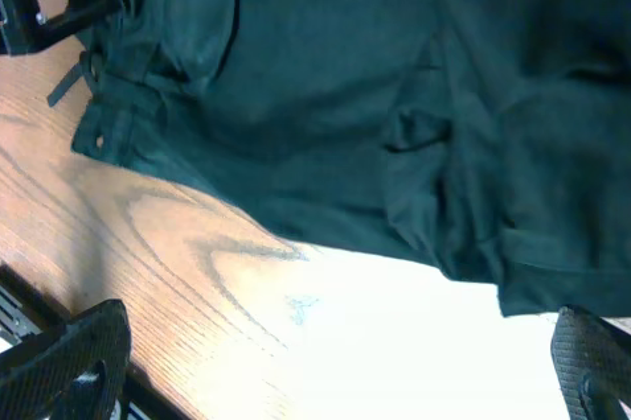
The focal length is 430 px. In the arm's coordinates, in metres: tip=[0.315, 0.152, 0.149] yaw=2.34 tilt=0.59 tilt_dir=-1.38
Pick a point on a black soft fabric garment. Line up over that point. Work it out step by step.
Black soft fabric garment: pixel (470, 108)
Where the gripper would land: (472, 228)
Offset right in the picture ~ -0.004 m
Offset up in the picture ~ 0.057 m
Picture right, in the arm's axes = (cos(yaw), sin(yaw)) = (cos(2.34), sin(2.34)) = (-0.696, 0.718)
Picture up, in the arm's axes = (-sin(yaw), cos(yaw)) = (-0.718, -0.696)
Move = offset right * picture right + offset up * picture up = -0.004 * (-0.696, 0.718) + 0.057 * (-0.718, -0.696) = (-0.038, -0.043) m
Goal = tip + move = (0.315, 0.152) + (-0.038, -0.043) = (0.277, 0.109) m
Distance to move = sqrt((-0.038)**2 + (-0.043)**2) = 0.057 m
Lined up before the move (within 0.02 m)? 0.057 >= 0.02, so no
